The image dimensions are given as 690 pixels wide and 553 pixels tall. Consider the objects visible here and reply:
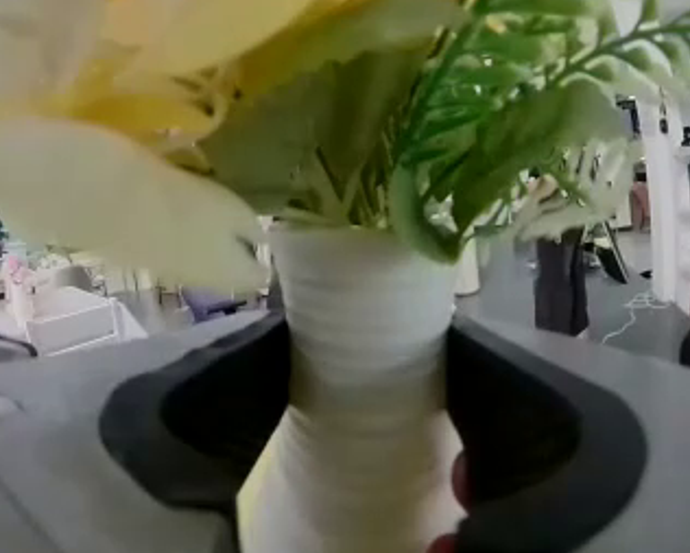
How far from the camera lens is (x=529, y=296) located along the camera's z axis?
285.8 cm

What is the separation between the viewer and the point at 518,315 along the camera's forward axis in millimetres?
2562

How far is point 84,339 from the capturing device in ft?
3.84

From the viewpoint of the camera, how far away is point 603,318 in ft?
7.13

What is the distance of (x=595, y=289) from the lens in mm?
2627

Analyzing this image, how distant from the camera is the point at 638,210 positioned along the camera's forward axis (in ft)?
13.83

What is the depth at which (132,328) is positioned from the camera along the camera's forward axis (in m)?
1.47
